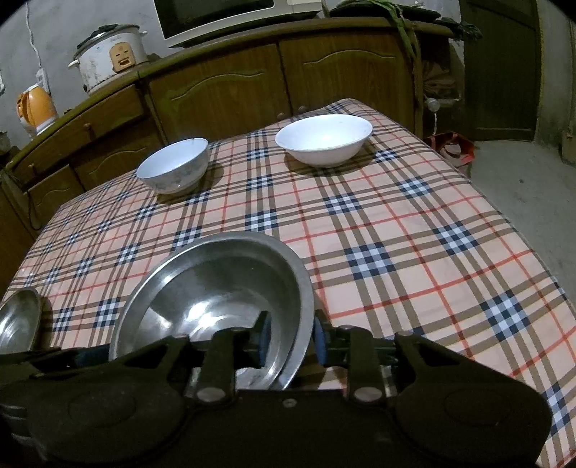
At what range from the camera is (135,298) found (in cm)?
18.9

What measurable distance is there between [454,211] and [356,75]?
1.801 feet

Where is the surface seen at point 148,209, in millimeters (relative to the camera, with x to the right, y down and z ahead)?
(-241, -72, 410)

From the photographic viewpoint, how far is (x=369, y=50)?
0.548 metres

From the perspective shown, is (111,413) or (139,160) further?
(139,160)

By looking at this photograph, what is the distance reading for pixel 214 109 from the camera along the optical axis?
0.645 meters

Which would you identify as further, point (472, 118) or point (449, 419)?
point (472, 118)

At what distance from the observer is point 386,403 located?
52mm

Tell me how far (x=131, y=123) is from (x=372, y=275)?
79.0cm

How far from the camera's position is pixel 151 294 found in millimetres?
199

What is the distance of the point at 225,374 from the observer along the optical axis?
64 millimetres

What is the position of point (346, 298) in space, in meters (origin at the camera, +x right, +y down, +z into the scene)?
(0.049, 0.040, 0.223)

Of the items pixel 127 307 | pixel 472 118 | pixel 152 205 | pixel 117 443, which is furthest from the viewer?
pixel 472 118

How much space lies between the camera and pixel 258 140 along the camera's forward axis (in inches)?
20.08

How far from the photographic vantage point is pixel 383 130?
1.477 ft

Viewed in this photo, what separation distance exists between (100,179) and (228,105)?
0.518 m

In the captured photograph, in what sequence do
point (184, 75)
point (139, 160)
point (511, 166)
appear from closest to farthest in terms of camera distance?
point (184, 75) → point (139, 160) → point (511, 166)

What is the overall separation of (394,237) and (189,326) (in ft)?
0.698

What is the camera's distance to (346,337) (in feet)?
0.318

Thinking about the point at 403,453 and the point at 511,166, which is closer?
the point at 403,453

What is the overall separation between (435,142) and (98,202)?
1.155 metres

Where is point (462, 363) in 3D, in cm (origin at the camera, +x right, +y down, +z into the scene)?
(5.0, 3.2, 6.1)

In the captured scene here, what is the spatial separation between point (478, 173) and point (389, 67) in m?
0.805
